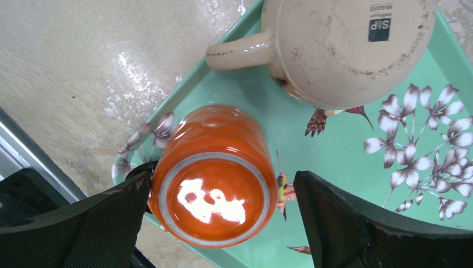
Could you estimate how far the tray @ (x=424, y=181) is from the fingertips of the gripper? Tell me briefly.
It's 23.6 cm.
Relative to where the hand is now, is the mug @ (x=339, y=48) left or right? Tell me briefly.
Right for the mug @ (x=339, y=48).
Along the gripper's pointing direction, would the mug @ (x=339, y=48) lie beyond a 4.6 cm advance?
no
